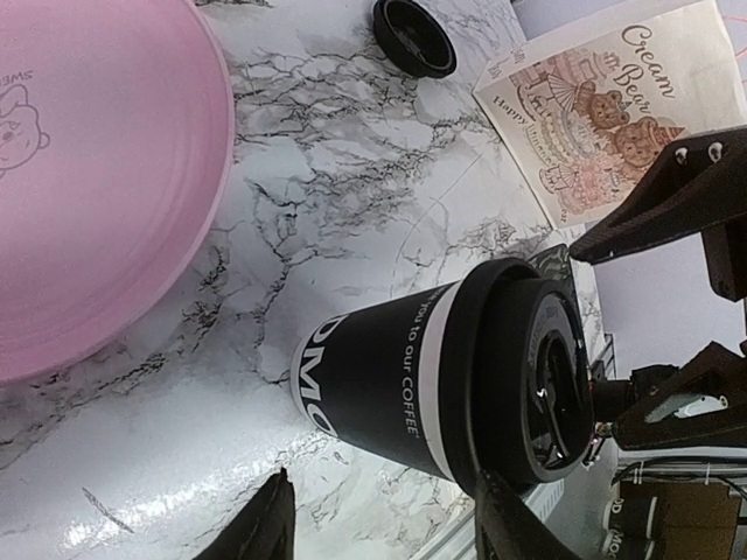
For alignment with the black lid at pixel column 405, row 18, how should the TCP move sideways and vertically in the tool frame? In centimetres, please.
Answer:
right: 2.0; up: 18.3
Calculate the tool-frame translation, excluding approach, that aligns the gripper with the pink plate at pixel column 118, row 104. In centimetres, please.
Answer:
left: 11.8; up: 10.5
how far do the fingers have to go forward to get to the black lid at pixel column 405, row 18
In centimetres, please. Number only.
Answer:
30.5
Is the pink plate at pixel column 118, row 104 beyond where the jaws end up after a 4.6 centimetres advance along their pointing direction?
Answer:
yes
